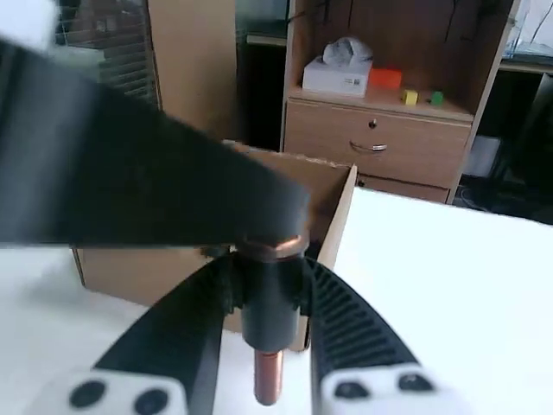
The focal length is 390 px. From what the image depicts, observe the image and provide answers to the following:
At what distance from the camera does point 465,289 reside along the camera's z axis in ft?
0.908

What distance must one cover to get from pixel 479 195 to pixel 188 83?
146.5 centimetres

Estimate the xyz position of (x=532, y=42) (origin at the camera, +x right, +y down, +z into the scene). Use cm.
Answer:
(101.6, -67.5, 159.1)

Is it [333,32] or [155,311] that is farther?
[333,32]

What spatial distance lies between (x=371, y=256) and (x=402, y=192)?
34.84 inches

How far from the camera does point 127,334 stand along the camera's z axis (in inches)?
3.54

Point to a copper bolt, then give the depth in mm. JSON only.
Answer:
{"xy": [269, 380], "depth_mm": 141}

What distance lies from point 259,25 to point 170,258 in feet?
5.772

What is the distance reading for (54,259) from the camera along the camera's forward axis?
275 mm

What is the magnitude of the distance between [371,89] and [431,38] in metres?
0.227

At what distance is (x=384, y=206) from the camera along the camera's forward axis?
0.369 m

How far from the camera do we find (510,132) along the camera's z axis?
65.82 inches

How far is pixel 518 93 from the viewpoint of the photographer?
1581 millimetres

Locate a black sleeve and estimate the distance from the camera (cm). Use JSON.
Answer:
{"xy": [270, 312], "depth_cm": 12.3}

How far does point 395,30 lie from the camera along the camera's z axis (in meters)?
1.180

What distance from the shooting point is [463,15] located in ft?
3.597

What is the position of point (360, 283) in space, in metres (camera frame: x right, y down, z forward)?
(0.054, 0.053, 0.276)

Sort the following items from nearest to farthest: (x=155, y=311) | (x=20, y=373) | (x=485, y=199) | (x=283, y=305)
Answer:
(x=155, y=311)
(x=283, y=305)
(x=20, y=373)
(x=485, y=199)

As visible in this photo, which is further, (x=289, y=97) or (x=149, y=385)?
(x=289, y=97)
